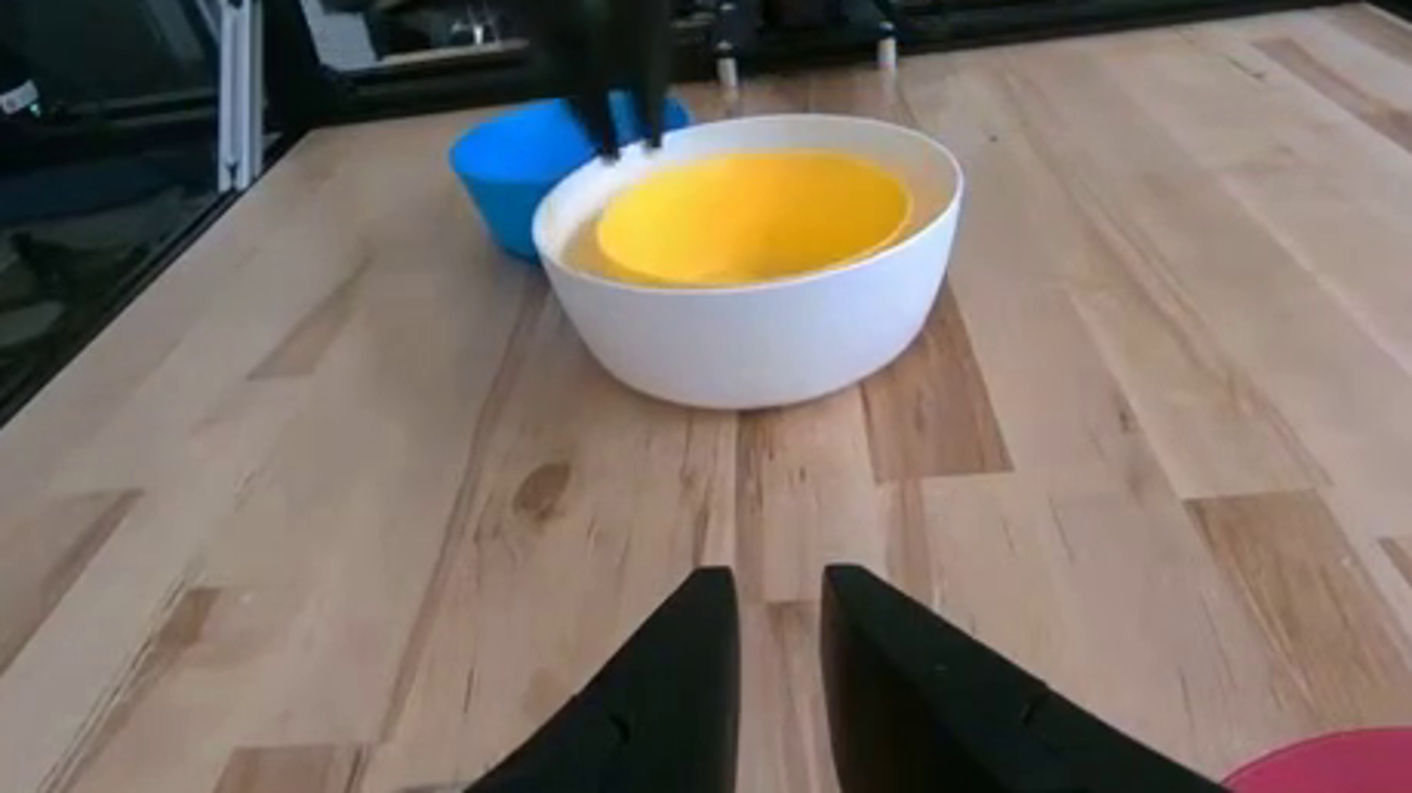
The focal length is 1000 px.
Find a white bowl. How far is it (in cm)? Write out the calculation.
Location: (770, 342)
Edge pixels: (554, 291), (956, 234)
Size in the image = √((956 − 554)² + (291 − 234)²) = 406 px
Physical size ≈ 13.6 cm
Distance from the camera = focal length × physical size ÷ size in the image = 1000 × 13.6 ÷ 406 = 33.5 cm
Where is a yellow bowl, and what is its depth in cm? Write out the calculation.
Location: (755, 216)
Edge pixels: (601, 218), (909, 218)
Size in the image = 909 − 601 = 308 px
Physical size ≈ 11.9 cm
Distance from the camera = focal length × physical size ÷ size in the image = 1000 × 11.9 ÷ 308 = 38.6 cm
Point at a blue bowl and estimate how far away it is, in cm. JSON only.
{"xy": [542, 155], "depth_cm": 50.9}
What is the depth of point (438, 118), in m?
0.706
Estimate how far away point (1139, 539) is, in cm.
28.0
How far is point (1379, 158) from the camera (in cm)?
45.2
